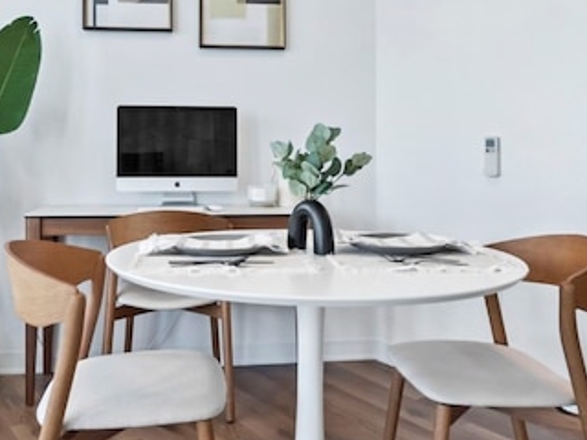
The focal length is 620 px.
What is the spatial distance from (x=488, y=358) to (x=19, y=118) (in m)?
2.09

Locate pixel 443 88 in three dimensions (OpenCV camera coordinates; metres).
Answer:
(0.68, -0.60, 2.86)

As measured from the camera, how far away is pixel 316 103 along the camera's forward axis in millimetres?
3192

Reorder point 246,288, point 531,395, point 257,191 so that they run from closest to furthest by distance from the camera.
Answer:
point 246,288 < point 531,395 < point 257,191

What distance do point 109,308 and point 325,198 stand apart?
49.1 inches

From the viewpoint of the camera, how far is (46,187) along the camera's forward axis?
2.96 metres

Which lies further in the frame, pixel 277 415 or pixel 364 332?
pixel 364 332

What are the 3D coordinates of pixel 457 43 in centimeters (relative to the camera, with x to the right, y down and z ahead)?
(72, -78, 277)

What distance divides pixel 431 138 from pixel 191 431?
1.66 metres

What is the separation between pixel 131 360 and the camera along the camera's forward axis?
1577 millimetres

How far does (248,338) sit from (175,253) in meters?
1.71

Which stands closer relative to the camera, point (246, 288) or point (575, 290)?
point (246, 288)

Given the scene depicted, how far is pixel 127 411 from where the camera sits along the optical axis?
1291 mm

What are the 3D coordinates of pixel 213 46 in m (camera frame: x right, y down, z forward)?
(-0.40, -0.86, 3.07)

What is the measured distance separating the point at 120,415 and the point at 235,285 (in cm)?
38

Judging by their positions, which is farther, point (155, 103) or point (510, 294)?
point (155, 103)

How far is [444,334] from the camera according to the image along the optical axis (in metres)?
2.88

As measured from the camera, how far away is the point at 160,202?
3007 millimetres

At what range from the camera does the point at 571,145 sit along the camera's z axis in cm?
233

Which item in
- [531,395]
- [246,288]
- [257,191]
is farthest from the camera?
[257,191]

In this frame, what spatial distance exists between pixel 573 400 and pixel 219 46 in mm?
2305

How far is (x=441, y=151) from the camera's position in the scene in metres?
2.88

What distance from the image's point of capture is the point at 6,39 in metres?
2.53
